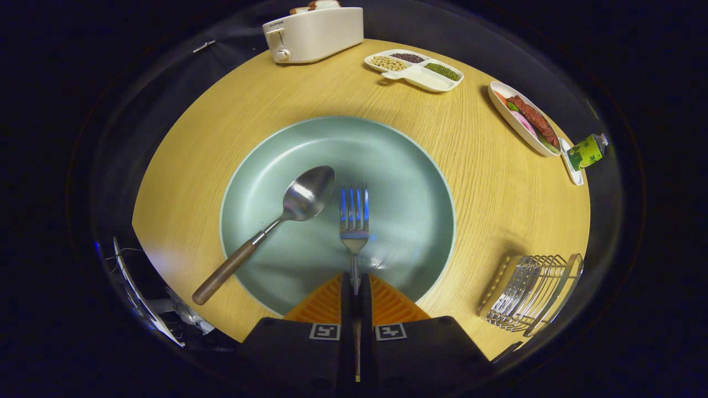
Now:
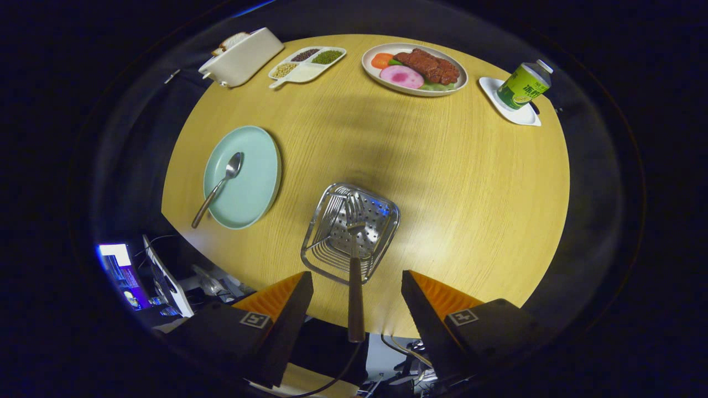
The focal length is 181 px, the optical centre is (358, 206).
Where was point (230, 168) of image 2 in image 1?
[304, 191]
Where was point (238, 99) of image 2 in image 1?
[303, 79]
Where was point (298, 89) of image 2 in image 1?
[421, 96]
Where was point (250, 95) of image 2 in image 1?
[331, 80]
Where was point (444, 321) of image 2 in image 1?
on the gripper
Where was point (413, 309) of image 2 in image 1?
on the gripper
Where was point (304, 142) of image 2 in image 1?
[462, 179]
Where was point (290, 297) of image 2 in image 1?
on the gripper
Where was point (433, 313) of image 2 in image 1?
on the gripper
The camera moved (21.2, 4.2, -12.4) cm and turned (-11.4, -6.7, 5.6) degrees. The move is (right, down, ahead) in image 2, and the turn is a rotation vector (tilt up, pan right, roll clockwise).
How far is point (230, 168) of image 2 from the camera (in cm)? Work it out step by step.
In image 1: (304, 191)
Lens distortion: too large to triangulate
Estimated depth ≈ 27.7 cm
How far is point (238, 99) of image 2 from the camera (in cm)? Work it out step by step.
In image 1: (303, 79)
Lens distortion: too large to triangulate
Estimated depth ≈ 30.0 cm
